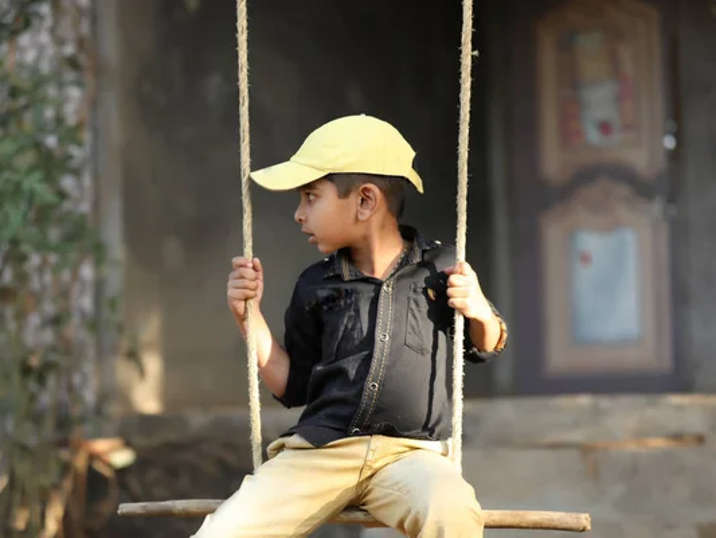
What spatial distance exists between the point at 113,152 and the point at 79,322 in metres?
0.68

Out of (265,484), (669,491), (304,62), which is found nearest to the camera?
(265,484)

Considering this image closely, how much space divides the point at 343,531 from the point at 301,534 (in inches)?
134

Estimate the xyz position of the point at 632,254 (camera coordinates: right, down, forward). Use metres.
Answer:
(1.37, -0.07, 11.11)

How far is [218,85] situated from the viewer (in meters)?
9.43

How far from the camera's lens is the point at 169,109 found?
29.8 ft

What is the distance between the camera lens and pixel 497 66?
11568mm

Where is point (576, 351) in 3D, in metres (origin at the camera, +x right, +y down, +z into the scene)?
(1.11, 0.42, 11.31)

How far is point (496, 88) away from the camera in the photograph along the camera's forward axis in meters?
11.6

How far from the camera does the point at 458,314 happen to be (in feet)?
14.5

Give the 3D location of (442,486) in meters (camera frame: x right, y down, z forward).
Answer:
(0.16, 0.41, 4.19)

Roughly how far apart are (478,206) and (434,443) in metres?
7.24

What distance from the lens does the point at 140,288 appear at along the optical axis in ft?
28.8

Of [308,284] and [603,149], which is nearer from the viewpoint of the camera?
[308,284]

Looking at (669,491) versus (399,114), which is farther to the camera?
(399,114)

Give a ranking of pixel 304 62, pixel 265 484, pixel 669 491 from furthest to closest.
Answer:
1. pixel 304 62
2. pixel 669 491
3. pixel 265 484

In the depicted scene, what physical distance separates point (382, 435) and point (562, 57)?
23.1 feet

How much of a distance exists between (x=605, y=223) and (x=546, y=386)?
90cm

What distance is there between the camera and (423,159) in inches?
447

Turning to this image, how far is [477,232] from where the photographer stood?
1167 centimetres

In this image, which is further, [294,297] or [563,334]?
[563,334]

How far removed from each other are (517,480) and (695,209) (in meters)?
3.07

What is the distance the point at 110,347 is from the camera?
8.50 m
